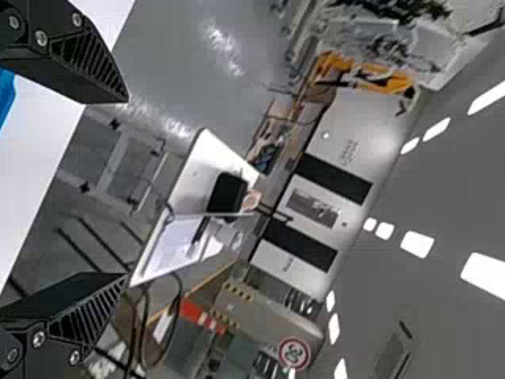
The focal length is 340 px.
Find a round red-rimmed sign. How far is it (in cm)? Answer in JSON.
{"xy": [292, 349], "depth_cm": 462.6}
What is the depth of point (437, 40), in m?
5.310
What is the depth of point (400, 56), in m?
3.543
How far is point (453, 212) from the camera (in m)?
4.346
